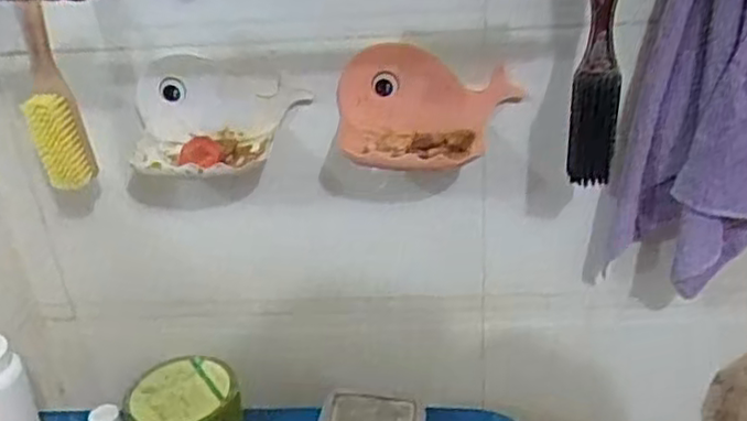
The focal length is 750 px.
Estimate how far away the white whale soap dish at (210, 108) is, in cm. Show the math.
Opposite edges: (135, 99), (313, 99)
True size ~ 16.2 cm
Size in pixels = 313 - 135 = 178 px
Depth = focal length * true size / size in pixels = 750 * 16.2 / 178 = 68.3 cm
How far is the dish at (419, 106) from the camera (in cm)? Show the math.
Opposite edges: (336, 96), (525, 96)
True size ~ 16.7 cm
Size in pixels = 525 - 336 = 189 px
Depth = focal length * true size / size in pixels = 750 * 16.7 / 189 = 66.3 cm
